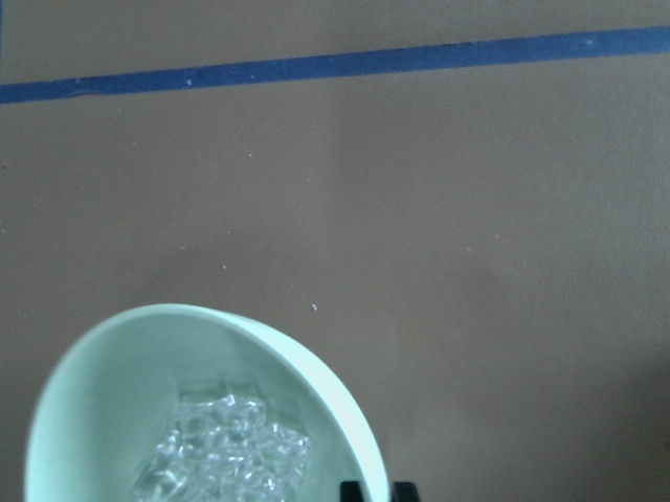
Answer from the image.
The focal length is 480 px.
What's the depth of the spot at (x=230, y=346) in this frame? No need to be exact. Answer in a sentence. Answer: From the viewpoint of this photo, the spot at (x=230, y=346) is 8 inches away.
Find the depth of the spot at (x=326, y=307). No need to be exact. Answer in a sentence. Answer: The spot at (x=326, y=307) lies at roughly 8 inches from the camera.
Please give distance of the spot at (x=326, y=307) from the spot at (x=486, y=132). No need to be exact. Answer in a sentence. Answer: The Euclidean distance from the spot at (x=326, y=307) to the spot at (x=486, y=132) measures 4 inches.
